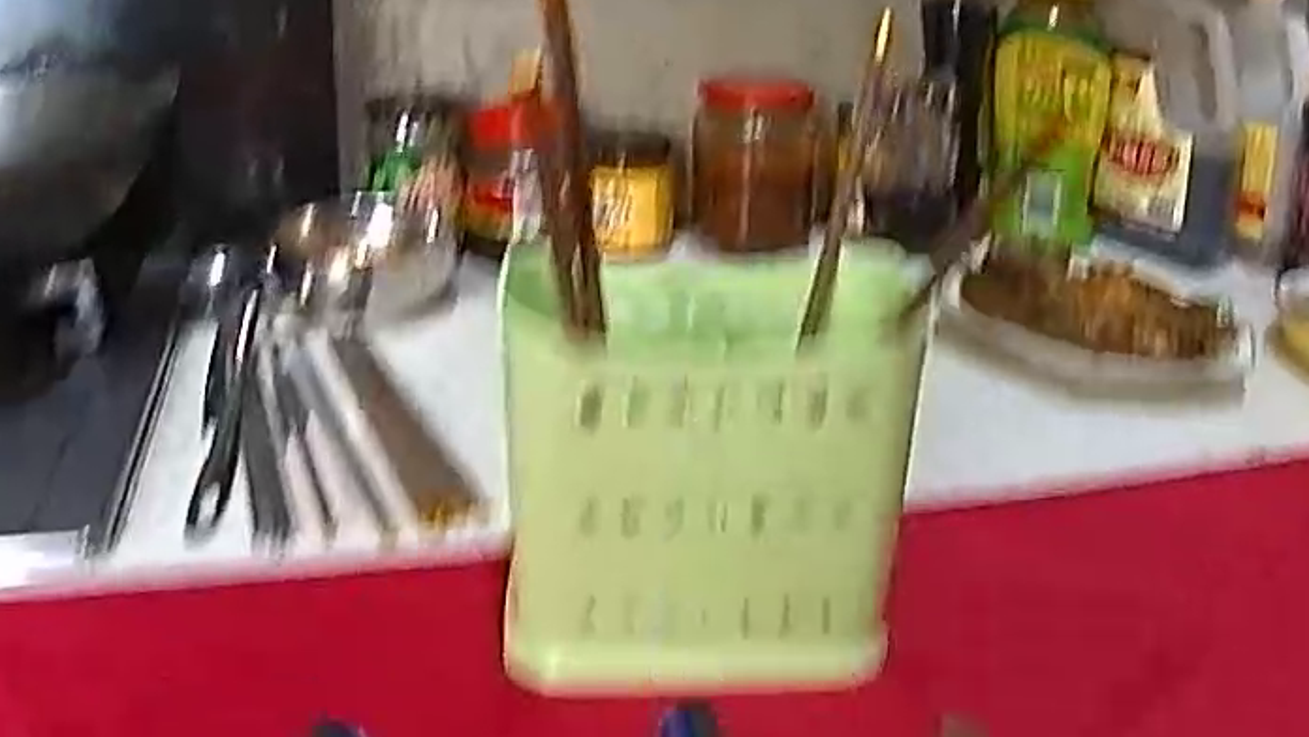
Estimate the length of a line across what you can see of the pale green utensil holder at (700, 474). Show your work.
True size ≈ 13.1 cm
Edges: (508, 468), (905, 468)
Size in pixels = 905 - 508 = 397 px
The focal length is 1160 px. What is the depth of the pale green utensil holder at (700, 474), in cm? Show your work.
Depth = focal length · true size / size in pixels = 1160 · 13.1 / 397 = 38.3 cm
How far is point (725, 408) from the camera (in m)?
0.358
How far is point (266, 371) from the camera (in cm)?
66.6
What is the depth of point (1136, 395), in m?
0.605
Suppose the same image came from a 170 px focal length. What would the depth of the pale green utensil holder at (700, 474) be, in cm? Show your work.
Depth = focal length · true size / size in pixels = 170 · 13.1 / 397 = 5.6 cm
